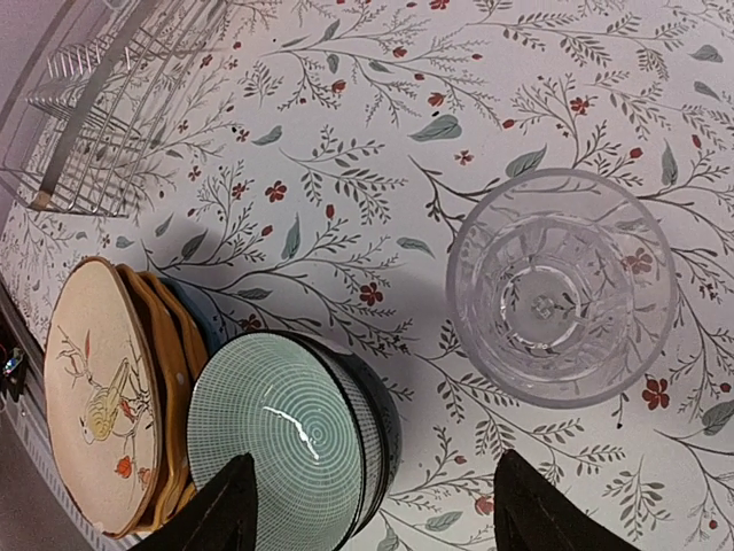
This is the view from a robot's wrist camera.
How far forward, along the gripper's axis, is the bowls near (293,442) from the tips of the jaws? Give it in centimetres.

Around 7.4 centimetres

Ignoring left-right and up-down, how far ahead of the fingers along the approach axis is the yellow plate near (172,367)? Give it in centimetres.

Around 9.0 centimetres

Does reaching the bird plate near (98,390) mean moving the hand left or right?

Left

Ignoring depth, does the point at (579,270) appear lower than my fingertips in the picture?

No

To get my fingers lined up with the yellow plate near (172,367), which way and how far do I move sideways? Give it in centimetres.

10.9 centimetres to the left

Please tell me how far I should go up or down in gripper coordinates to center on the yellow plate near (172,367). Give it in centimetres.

4.2 centimetres down

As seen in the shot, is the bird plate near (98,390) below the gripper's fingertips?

No

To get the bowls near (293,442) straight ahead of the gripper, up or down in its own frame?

Down

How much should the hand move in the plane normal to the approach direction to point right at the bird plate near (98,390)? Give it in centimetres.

19.7 centimetres to the left; 8.7 centimetres down

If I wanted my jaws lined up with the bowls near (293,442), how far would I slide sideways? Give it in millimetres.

41 millimetres to the left

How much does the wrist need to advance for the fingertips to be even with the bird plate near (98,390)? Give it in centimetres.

Around 10.9 centimetres

